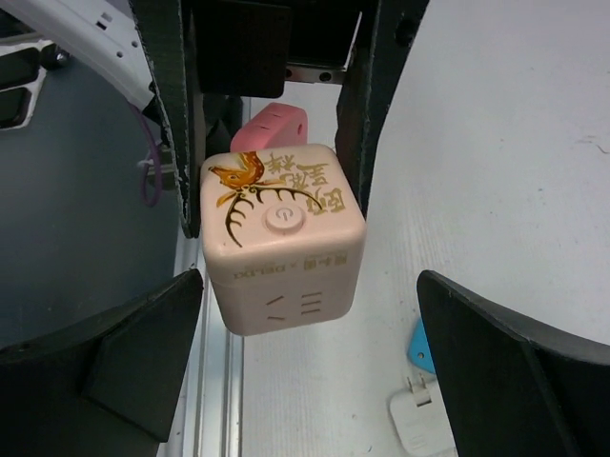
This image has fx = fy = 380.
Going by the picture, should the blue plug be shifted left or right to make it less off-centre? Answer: left
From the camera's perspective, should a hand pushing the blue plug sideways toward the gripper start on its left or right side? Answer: right
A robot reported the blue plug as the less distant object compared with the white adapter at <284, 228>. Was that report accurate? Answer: no
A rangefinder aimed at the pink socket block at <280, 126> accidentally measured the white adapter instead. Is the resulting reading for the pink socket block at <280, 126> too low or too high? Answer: too low
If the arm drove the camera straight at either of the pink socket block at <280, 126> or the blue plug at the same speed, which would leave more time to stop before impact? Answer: the blue plug
